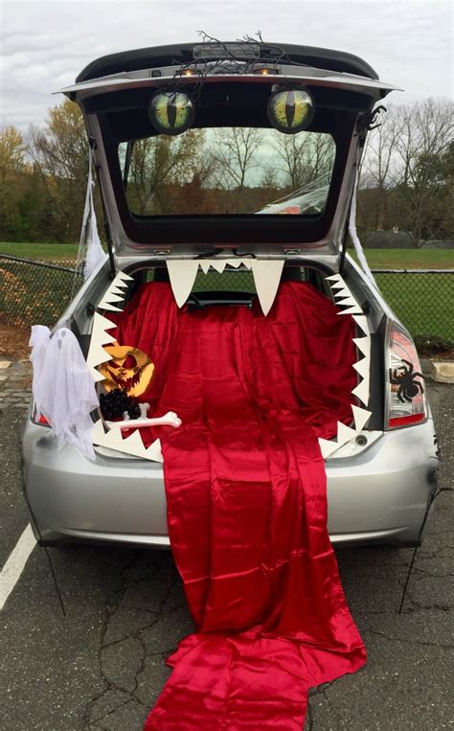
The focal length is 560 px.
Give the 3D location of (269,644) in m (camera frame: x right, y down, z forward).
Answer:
(0.16, 1.04, 2.09)

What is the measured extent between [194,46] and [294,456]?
1.80 metres

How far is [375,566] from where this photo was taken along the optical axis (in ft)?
8.71

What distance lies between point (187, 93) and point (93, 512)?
1851mm

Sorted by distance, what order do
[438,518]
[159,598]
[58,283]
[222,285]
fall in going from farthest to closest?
1. [58,283]
2. [222,285]
3. [438,518]
4. [159,598]

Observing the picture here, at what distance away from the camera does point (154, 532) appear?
202cm

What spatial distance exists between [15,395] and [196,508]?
344 cm

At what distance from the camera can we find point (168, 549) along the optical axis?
205cm

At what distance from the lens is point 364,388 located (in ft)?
7.52

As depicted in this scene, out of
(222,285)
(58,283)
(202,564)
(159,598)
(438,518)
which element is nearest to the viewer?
(202,564)

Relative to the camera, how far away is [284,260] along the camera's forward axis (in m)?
3.25

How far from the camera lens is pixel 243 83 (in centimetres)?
267

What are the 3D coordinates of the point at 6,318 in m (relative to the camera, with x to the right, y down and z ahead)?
(-2.84, -0.60, 7.21)

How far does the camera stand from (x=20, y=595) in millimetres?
2455

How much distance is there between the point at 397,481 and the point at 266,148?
204cm

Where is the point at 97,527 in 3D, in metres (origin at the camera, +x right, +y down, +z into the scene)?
(-0.47, 0.59, 2.04)

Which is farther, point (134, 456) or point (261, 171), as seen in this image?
point (261, 171)

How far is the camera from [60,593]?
2.46 metres

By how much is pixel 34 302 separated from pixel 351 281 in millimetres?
5143

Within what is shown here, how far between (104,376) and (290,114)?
4.83 feet

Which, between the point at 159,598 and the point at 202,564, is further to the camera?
the point at 159,598

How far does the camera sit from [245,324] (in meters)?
3.26

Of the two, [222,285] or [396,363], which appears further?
[222,285]
